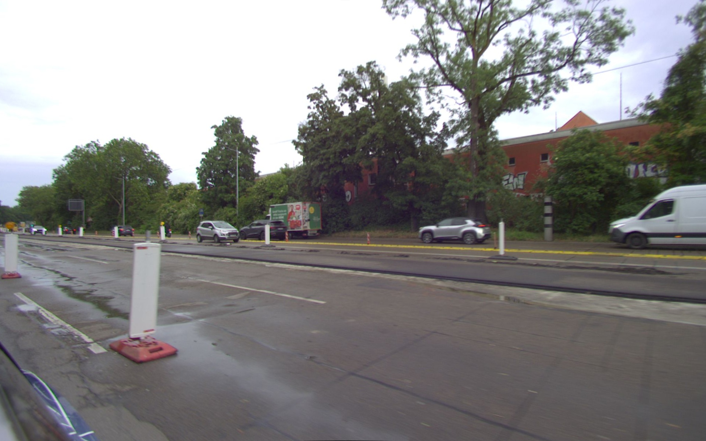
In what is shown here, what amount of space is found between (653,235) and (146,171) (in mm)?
80024

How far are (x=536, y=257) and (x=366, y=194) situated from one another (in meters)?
19.1

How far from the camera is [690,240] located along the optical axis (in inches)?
563

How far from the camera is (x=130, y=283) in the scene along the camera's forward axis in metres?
10.2

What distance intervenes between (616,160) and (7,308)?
25451 millimetres

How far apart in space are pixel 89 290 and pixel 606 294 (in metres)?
11.4

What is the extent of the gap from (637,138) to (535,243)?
451 inches

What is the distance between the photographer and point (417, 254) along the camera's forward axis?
622 inches

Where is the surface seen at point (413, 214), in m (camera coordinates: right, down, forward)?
(4.94, -0.37, 27.33)

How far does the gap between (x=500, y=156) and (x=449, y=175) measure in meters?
3.42

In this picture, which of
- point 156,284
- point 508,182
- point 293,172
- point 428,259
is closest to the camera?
point 156,284

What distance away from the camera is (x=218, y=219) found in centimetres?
4340

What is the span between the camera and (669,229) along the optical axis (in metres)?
14.7

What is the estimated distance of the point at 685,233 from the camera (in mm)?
14334

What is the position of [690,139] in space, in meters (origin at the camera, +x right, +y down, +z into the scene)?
(15.66, -3.54, 16.73)

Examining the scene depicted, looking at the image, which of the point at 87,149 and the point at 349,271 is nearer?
the point at 349,271

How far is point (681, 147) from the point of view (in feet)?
60.1

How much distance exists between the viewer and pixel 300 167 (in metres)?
38.4

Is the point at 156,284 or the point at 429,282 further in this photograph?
the point at 156,284

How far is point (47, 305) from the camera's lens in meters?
7.33

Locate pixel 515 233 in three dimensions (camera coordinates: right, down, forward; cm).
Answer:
(1003, 81, 2195)

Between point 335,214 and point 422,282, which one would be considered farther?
point 335,214

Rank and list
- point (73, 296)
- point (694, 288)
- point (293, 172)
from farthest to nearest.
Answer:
point (293, 172)
point (73, 296)
point (694, 288)
